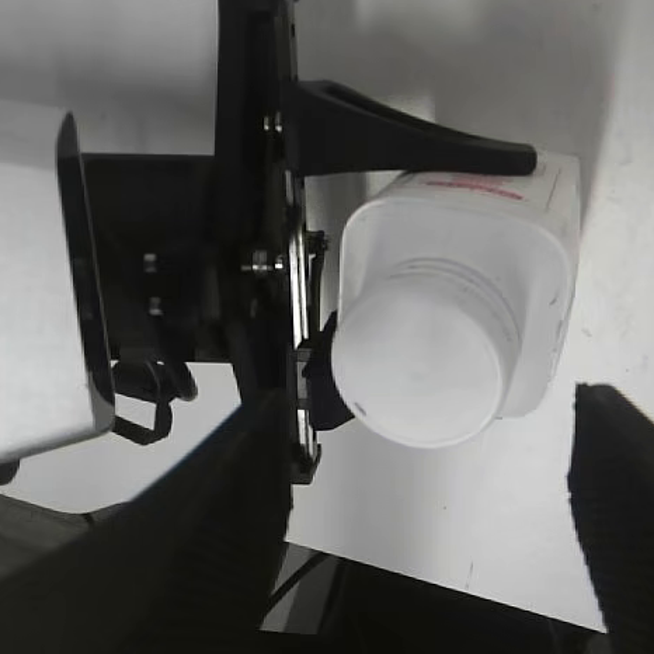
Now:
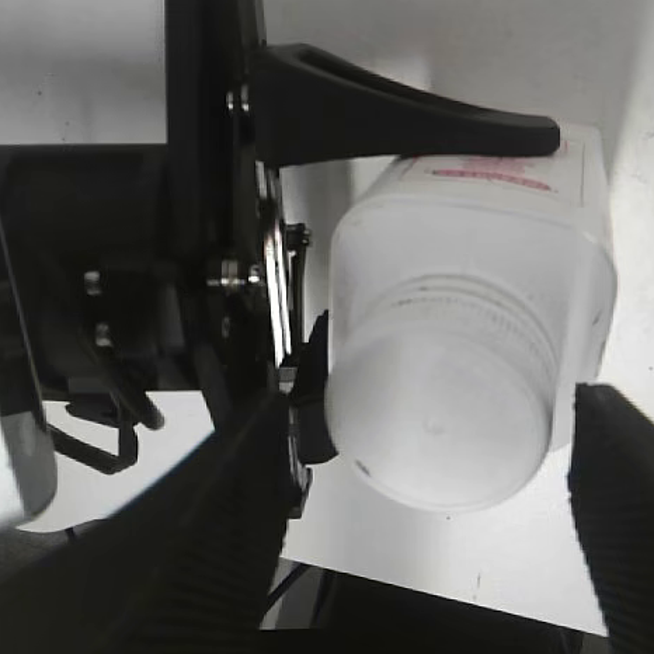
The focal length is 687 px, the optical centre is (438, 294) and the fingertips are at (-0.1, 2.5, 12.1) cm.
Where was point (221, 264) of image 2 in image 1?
[252, 254]
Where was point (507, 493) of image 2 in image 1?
[473, 431]
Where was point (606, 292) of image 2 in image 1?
[564, 279]
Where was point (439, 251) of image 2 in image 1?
[427, 241]
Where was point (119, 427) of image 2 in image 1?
[157, 402]
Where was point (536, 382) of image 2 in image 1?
[497, 340]
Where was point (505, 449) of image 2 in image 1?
[472, 393]
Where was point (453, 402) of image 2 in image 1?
[431, 354]
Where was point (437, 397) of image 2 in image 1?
[418, 350]
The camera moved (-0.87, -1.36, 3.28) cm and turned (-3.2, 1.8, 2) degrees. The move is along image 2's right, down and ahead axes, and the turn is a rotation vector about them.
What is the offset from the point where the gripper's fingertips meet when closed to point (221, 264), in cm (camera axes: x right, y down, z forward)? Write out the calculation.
Same point in image 1: (252, 254)
Lens distortion: small
Without the rotation = (252, 254) rotated by (3.2, -1.8, -2) degrees = (226, 222)
Disparity in y = 222 - 264 = -42 px
Pixels from centre = 222 - 294 = -72 px
Depth = (focal length × move down - pixels from centre × move ahead) / disparity = (687 × (-1.36) - (-72) × 3.28) / (-42) = (-934.32 - (-236.16)) / (-42) = -698.16 / (-42) = 16.6 cm
Right of the camera = (x - centre x) × depth / focal length = (221 - 438) × 16.6 / 687 = -5.2 cm
Down from the camera = (y - centre y) × depth / focal length = (264 - 294) × 16.6 / 687 = -0.7 cm
From the fingertips = (right, down, depth) - fingertips = (-5.2, -0.7, 16.6) - (-0.1, 2.5, 12.1) = (-5.1, -3.2, 4.5) cm
Between the fingers? no
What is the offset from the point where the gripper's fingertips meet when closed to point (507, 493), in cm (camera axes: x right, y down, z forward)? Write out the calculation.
Same point in image 1: (473, 431)
Lens distortion: small
Without the rotation = (473, 431) rotated by (3.2, -1.8, -2) degrees = (455, 390)
Disparity in y = 390 - 493 = -103 px
Pixels from centre = 390 - 294 = 96 px
Depth = (focal length × move down - pixels from centre × move ahead) / disparity = (687 × (-1.36) - 96 × 3.28) / (-103) = (-934.32 - 314.88) / (-103) = -1249.2 / (-103) = 12.1 cm
Right of the camera = (x - centre x) × depth / focal length = (507 - 438) × 12.1 / 687 = 1.2 cm
Down from the camera = (y - centre y) × depth / focal length = (493 - 294) × 12.1 / 687 = 3.5 cm
From the fingertips = (right, down, depth) - fingertips = (1.2, 3.5, 12.1) - (-0.1, 2.5, 12.1) = (1.3, 1.0, 0.0) cm
Between the fingers? yes
